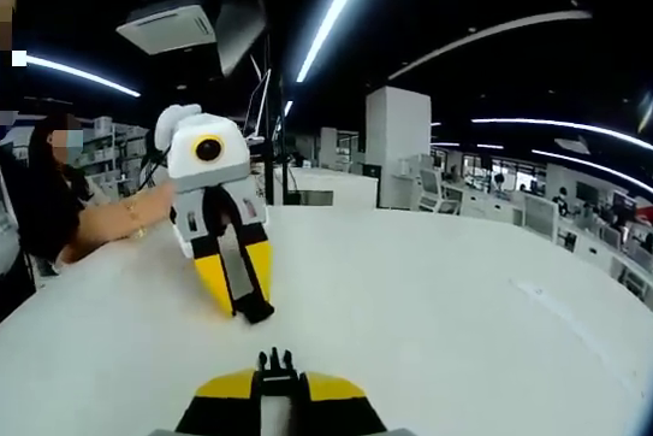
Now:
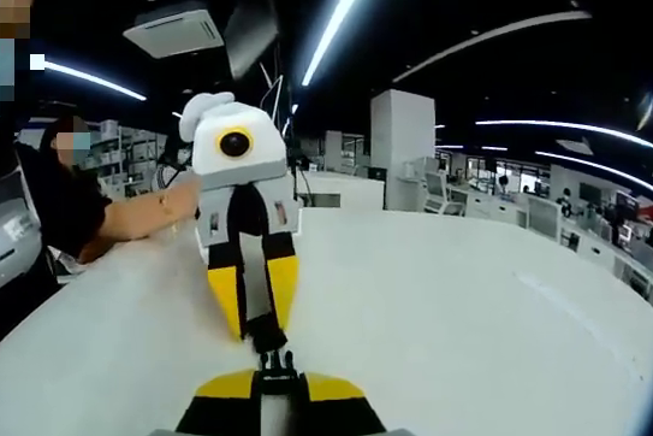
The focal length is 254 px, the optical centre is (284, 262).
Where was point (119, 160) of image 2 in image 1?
[112, 157]
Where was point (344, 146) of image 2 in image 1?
[339, 143]
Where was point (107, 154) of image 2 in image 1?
[101, 151]
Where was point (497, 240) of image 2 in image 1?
[493, 239]
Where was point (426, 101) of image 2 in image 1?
[422, 99]
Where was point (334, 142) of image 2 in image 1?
[329, 139]
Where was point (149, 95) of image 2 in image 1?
[143, 92]
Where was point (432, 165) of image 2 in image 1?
[427, 162]
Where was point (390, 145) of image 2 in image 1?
[385, 142]
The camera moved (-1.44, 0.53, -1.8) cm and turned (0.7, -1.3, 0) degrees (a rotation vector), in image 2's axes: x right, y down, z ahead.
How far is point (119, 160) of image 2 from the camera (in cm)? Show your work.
Same point in image 1: (112, 157)
Lens distortion: too large to triangulate
Estimated depth ≈ 422.9 cm
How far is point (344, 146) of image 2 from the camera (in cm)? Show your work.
Same point in image 1: (339, 143)
Lens distortion: too large to triangulate
Estimated depth ≈ 543.6 cm
